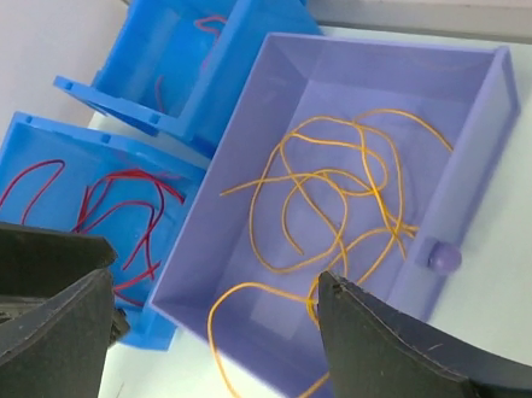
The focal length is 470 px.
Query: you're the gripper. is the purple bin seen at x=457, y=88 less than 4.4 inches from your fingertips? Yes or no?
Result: No.
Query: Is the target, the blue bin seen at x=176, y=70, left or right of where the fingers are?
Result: Left.
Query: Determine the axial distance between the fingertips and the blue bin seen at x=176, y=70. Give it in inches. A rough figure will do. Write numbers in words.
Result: Fifteen inches.
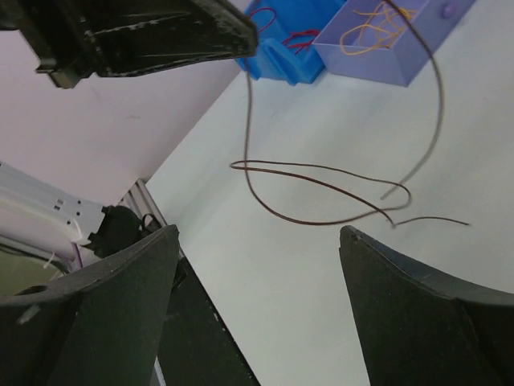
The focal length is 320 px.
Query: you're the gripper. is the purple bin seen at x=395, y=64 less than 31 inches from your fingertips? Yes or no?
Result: Yes.
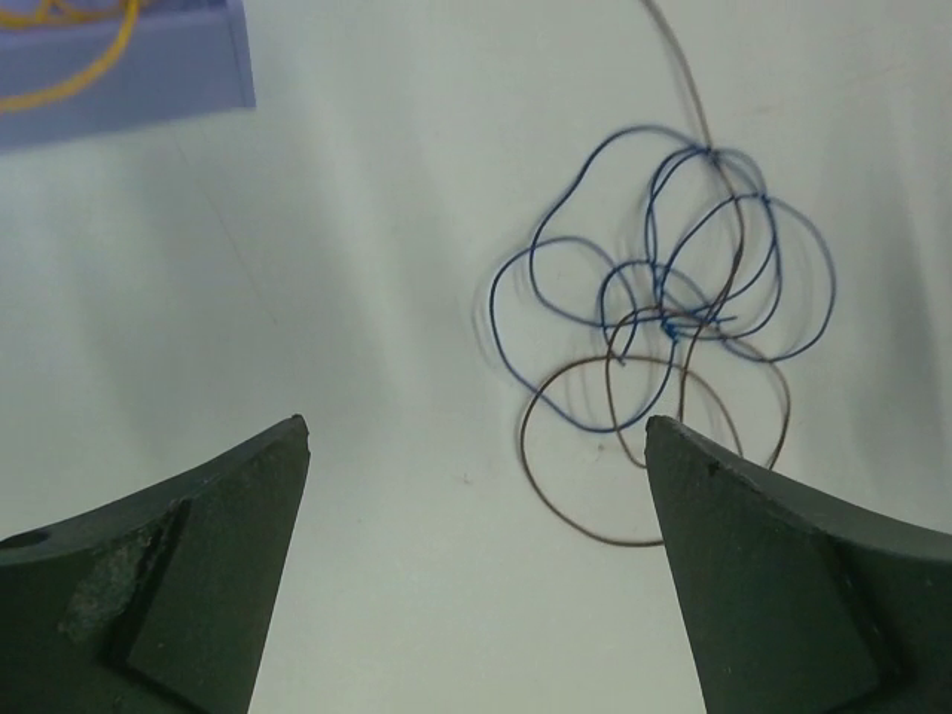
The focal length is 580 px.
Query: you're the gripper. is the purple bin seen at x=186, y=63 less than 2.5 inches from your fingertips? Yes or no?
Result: No.
